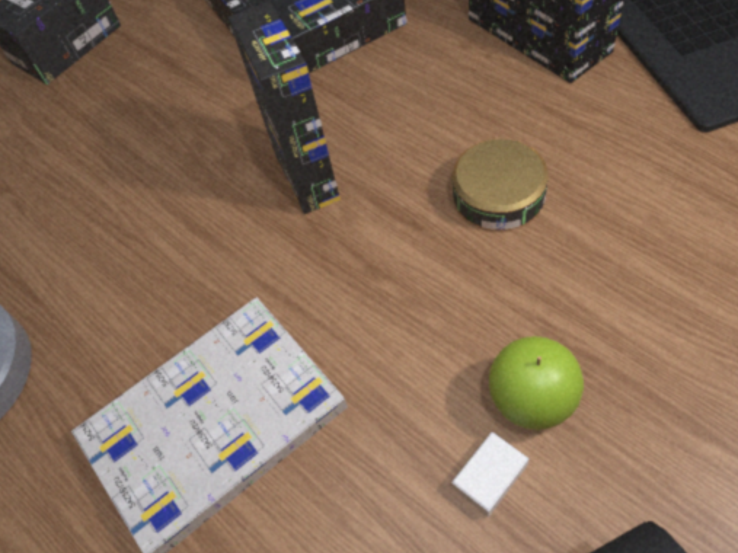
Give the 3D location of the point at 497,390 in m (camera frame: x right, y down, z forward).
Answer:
(0.093, 0.083, 0.535)

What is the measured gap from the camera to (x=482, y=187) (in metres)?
0.649

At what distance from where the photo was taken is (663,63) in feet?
2.404

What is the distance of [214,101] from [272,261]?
23.2 cm

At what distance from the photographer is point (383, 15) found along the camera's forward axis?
802 millimetres

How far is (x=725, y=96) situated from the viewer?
699 mm

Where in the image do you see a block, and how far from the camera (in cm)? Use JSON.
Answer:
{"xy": [489, 473], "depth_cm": 53.1}

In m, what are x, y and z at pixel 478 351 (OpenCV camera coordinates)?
(0.090, 0.062, 0.603)

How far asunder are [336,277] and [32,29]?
0.462m

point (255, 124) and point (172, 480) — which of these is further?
point (255, 124)

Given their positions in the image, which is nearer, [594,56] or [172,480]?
[172,480]

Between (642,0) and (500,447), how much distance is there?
0.524 meters

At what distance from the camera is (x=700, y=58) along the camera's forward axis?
72.9 cm

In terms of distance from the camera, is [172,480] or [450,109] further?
[450,109]

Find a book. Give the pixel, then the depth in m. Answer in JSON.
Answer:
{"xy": [207, 427], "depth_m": 0.576}

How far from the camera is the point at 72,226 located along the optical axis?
731 mm

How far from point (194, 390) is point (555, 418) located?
0.930 ft

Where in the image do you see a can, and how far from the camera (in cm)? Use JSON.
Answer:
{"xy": [500, 184], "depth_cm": 64.8}

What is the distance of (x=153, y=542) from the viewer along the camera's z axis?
534 millimetres

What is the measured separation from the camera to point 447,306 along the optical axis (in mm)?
629
